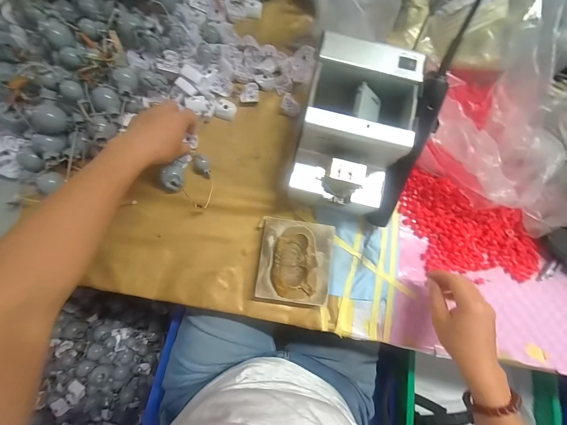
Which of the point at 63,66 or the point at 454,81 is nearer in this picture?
the point at 63,66

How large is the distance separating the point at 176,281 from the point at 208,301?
0.188ft

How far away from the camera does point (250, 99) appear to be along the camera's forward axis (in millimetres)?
437

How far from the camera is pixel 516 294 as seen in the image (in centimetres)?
41.2

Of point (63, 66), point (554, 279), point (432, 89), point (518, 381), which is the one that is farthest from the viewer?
point (518, 381)

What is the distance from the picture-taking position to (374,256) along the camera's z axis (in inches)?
15.78

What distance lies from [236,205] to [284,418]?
10.88 inches

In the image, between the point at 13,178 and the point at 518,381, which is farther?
the point at 518,381

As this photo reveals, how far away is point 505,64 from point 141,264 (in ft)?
2.09

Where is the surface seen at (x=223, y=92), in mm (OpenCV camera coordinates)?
(-104, -207, 442)

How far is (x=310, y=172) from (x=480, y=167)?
23.2cm

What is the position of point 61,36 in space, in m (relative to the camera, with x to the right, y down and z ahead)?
(-0.311, -0.247, 0.359)

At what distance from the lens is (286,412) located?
0.28 m

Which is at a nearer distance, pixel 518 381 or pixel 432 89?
pixel 432 89

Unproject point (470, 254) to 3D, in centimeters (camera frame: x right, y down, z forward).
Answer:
(29.8, 6.7, 40.8)

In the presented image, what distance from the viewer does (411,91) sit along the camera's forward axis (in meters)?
0.30

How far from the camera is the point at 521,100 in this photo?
40.6cm

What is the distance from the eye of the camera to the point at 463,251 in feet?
1.34

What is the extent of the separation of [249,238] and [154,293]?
0.16m

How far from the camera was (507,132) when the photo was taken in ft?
1.36

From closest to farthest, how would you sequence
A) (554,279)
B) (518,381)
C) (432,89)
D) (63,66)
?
(432,89) → (63,66) → (554,279) → (518,381)

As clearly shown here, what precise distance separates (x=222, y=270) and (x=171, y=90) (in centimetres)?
30.9

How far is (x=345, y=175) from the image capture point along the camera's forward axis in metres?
0.32
